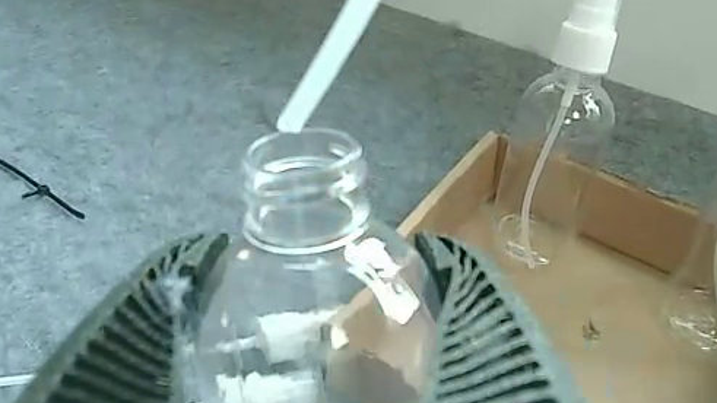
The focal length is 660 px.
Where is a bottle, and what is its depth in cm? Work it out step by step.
Location: (564, 117)
Edges: (520, 100), (610, 132)
Size in the image = sqrt((610 - 520)**2 + (132 - 100)**2) = 96 px
True size ~ 4.0 cm
Distance from the camera = focal length * true size / size in the image = 660 * 4.0 / 96 = 27.5 cm
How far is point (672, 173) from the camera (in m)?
0.387
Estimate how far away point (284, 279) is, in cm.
10.5
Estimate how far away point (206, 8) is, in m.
0.537
